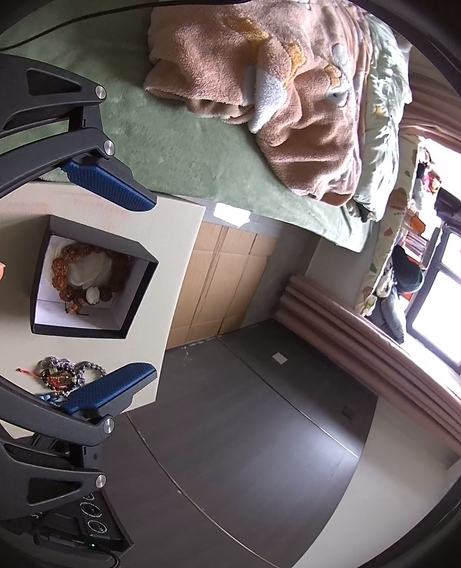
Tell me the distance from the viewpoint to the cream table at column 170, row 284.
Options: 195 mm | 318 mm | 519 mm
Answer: 318 mm
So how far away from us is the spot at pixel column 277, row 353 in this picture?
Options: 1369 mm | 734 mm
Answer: 1369 mm
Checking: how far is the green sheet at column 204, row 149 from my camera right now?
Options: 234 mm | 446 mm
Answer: 234 mm
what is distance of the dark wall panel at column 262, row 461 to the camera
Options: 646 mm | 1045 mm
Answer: 646 mm
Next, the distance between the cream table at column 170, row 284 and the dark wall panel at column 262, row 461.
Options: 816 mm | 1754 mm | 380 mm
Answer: 816 mm
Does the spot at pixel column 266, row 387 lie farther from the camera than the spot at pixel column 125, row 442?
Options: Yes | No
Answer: Yes
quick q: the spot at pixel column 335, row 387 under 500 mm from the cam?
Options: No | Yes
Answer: No
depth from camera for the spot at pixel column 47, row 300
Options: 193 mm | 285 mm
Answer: 193 mm
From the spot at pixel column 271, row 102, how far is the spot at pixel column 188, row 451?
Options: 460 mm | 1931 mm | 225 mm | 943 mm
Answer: 943 mm
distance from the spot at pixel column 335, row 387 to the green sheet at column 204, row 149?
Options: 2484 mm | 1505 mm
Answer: 1505 mm
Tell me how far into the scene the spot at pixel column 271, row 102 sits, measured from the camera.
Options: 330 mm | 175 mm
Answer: 175 mm
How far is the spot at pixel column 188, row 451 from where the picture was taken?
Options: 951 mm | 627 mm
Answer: 627 mm
